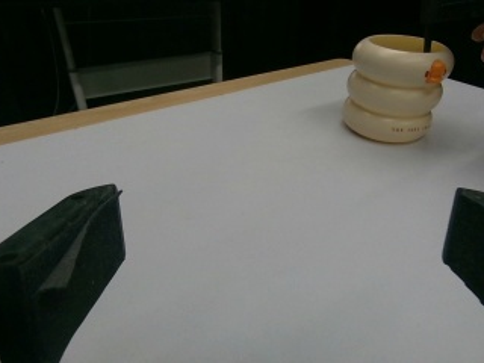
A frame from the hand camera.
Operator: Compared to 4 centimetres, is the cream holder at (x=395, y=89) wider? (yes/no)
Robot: Yes
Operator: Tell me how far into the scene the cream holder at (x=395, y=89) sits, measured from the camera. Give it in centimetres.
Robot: 33
